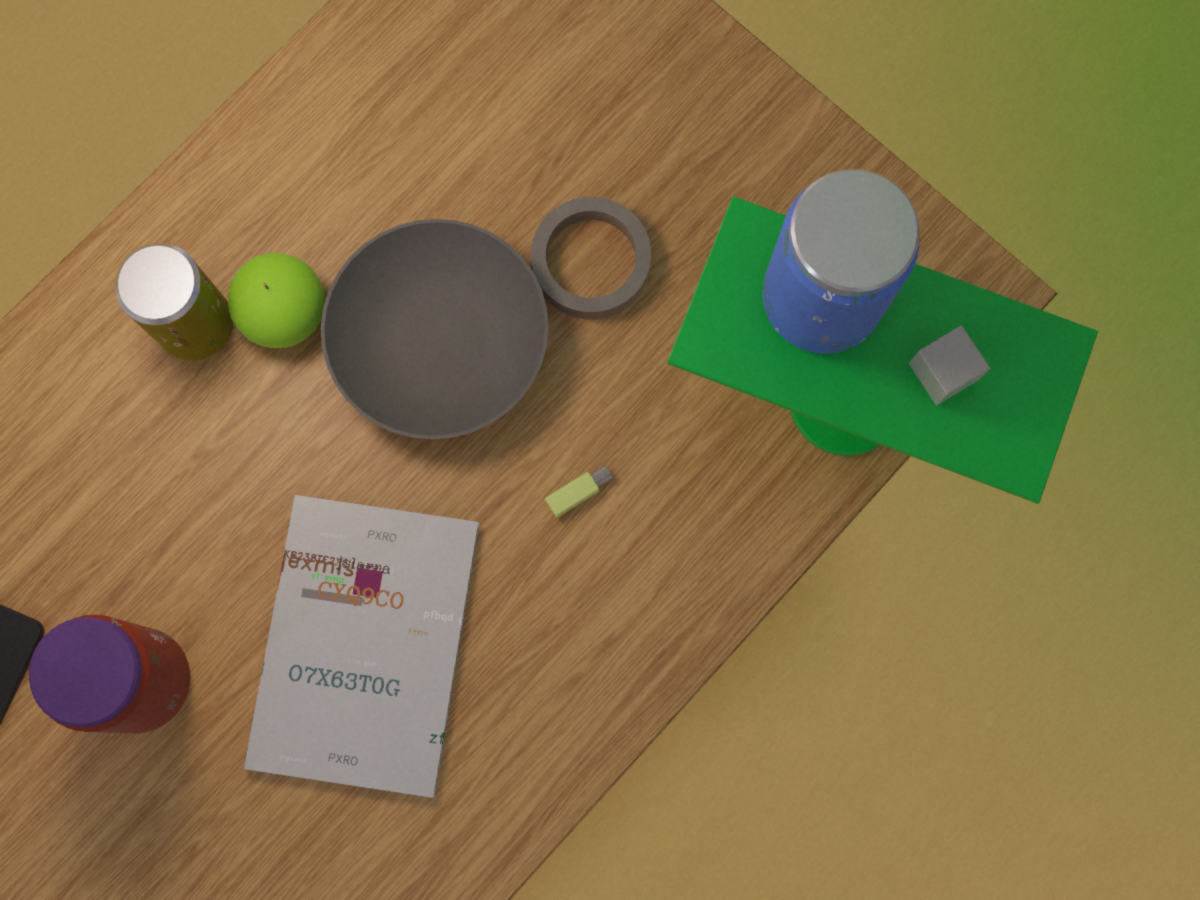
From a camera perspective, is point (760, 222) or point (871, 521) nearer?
point (760, 222)

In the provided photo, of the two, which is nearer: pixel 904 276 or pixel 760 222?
pixel 904 276

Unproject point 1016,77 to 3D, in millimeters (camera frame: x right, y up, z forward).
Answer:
(577, 516, 2204)

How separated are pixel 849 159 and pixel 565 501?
1.270 ft

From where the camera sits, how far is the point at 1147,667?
2.053 meters

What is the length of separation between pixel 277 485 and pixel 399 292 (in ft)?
0.627

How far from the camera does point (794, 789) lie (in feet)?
6.640

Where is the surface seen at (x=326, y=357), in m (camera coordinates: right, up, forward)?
(-0.222, 0.075, 1.290)

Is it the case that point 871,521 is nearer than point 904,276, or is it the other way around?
point 904,276

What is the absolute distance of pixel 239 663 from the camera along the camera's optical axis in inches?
50.83

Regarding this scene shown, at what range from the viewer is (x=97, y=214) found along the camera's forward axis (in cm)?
216.6

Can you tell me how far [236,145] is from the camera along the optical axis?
137.4 cm

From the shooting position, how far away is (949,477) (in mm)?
2099

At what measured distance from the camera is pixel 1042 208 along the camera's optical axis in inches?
85.36

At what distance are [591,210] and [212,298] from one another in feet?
1.051

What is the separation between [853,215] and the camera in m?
1.011

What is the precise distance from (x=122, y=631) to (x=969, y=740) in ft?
4.026
